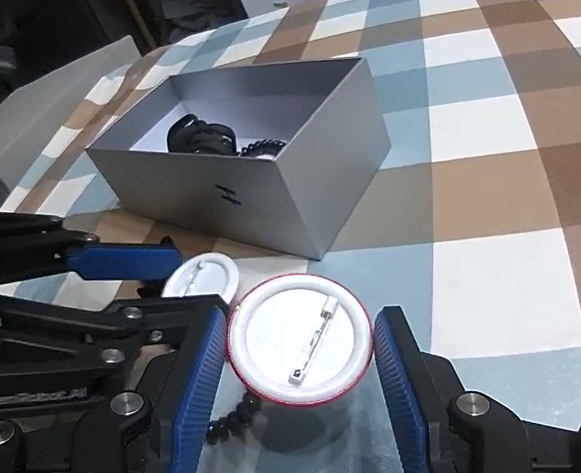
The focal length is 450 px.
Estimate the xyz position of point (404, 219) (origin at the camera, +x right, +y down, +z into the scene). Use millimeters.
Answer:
(59, -8, 227)

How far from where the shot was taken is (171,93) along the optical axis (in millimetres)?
343

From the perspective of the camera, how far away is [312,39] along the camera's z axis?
0.464 metres

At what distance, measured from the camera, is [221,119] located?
0.334 m

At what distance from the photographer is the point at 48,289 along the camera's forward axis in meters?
0.303

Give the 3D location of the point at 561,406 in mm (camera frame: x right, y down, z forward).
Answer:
(96, 63, 132)

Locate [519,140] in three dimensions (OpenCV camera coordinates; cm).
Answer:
(13.5, -5.4, 23.4)

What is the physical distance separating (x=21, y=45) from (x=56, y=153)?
2055 mm

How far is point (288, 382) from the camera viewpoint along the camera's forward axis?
119mm

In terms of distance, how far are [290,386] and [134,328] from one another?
0.207ft

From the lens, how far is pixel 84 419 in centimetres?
7.3

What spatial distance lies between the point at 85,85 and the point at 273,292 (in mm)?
612

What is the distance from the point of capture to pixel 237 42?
0.558 metres

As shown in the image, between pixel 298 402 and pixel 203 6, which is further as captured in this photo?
pixel 203 6

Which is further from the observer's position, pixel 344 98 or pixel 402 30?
pixel 402 30

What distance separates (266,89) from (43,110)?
42.7 centimetres

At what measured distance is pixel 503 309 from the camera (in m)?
0.169

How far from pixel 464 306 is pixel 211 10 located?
200.4 cm

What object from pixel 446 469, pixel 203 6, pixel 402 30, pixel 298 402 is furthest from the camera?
pixel 203 6

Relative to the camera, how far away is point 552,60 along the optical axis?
27.8 cm

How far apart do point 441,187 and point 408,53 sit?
7.45 inches

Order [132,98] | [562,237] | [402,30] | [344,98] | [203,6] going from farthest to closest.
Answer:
[203,6] > [132,98] > [402,30] > [344,98] > [562,237]

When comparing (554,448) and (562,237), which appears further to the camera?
(562,237)
